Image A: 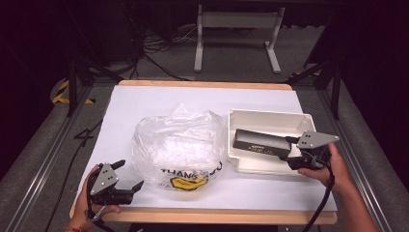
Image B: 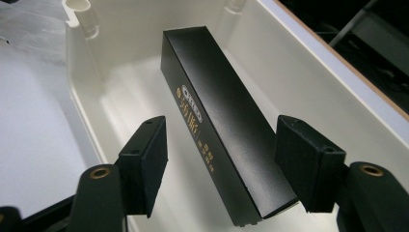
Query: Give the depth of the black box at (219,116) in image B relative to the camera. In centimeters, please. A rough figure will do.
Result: 17 cm
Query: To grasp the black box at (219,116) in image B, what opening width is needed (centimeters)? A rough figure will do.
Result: 7 cm
